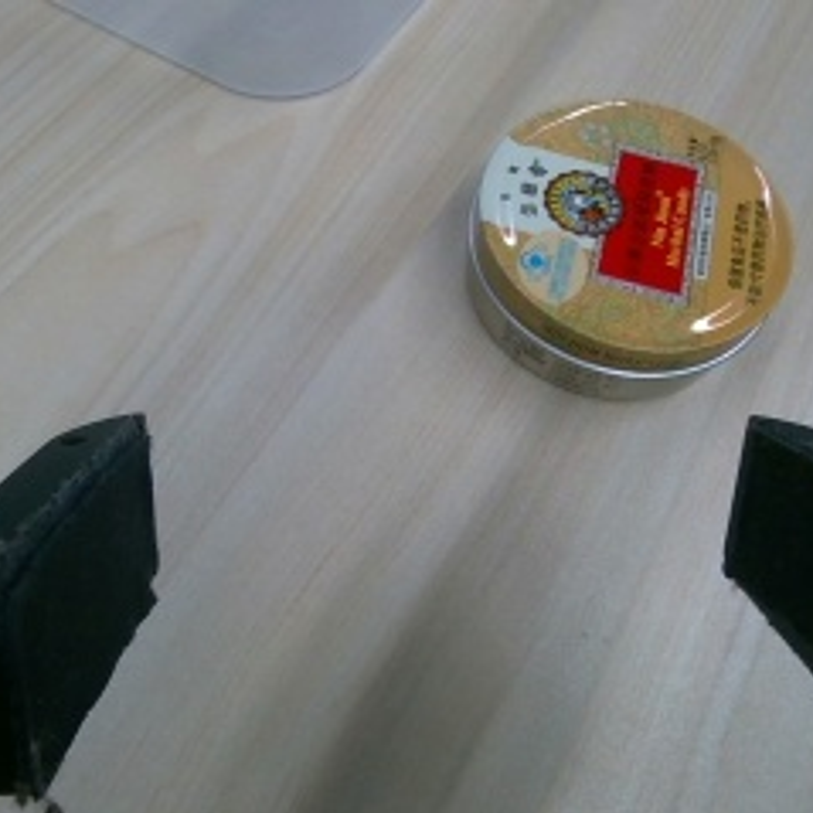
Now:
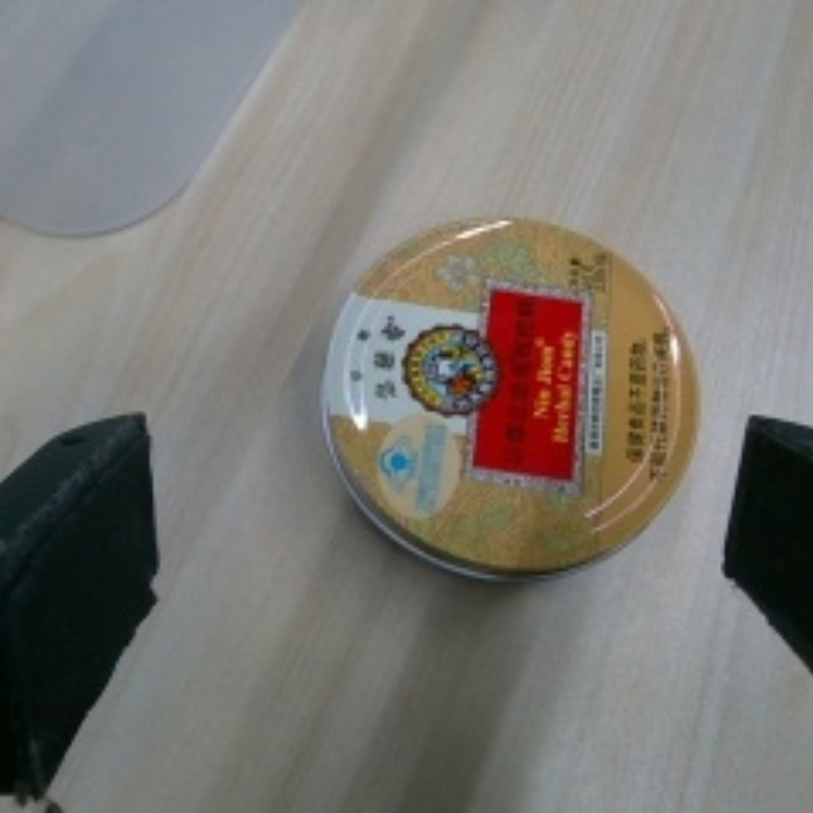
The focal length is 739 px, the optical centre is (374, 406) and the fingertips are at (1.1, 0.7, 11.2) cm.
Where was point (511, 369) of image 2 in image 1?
[634, 209]
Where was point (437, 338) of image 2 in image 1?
[573, 179]
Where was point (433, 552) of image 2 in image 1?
[558, 334]
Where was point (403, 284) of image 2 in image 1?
[548, 137]
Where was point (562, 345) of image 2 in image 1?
[678, 197]
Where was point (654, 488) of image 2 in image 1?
[750, 309]
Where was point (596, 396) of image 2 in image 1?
[705, 237]
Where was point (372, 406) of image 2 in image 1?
[516, 219]
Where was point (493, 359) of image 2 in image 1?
[619, 200]
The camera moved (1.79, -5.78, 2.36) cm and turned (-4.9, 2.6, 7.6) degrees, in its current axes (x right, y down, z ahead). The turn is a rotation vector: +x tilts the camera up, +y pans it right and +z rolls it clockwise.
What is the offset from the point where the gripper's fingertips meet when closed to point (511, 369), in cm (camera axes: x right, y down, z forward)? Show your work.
Match in image 1: (634, 209)
Lens distortion: small
Corrected for the turn = (634, 209) rotated by (4.9, -2.6, -7.6) degrees = (571, 112)
Shift in y = 112 − 369 = -257 px
Pixels from centre = 112 − 406 = -294 px
Depth = (focal length × move down − pixels from centre × move ahead) / shift = (739 × (-5.78) − (-294) × 2.36) / (-257) = (-4271.42 − (-693.84)) / (-257) = -3577.58 / (-257) = 13.9 cm
Right of the camera = (x − centre x) × depth / focal length = (511 − 374) × 13.9 / 739 = 2.6 cm
Down from the camera = (y − centre y) × depth / focal length = (369 − 406) × 13.9 / 739 = -0.7 cm
Offset = (right, down, depth) − fingertips = (2.6, -0.7, 13.9) − (1.1, 0.7, 11.2) = (1.5, -1.4, 2.7) cm
Between the fingers? no
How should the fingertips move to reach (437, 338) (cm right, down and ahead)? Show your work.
Match in image 1: (573, 179)
Lens distortion: small
Corrected for the turn = (573, 179) rotated by (4.9, -2.6, -7.6) degrees = (507, 88)
Shift in y = 88 − 338 = -250 px
Pixels from centre = 88 − 406 = -318 px
Depth = (focal length × move down − pixels from centre × move ahead) / shift = (739 × (-5.78) − (-318) × 2.36) / (-250) = (-4271.42 − (-750.48)) / (-250) = -3520.94 / (-250) = 14.1 cm
Right of the camera = (x − centre x) × depth / focal length = (437 − 374) × 14.1 / 739 = 1.2 cm
Down from the camera = (y − centre y) × depth / focal length = (338 − 406) × 14.1 / 739 = -1.3 cm
Offset = (right, down, depth) − fingertips = (1.2, -1.3, 14.1) − (1.1, 0.7, 11.2) = (0.1, -2.0, 2.9) cm
Between the fingers? no
